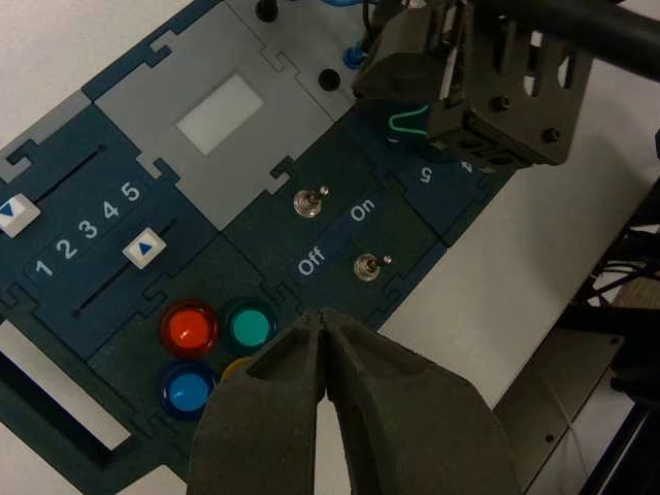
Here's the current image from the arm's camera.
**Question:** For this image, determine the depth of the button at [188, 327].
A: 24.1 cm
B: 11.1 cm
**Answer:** A

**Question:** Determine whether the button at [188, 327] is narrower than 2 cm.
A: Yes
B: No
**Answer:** B

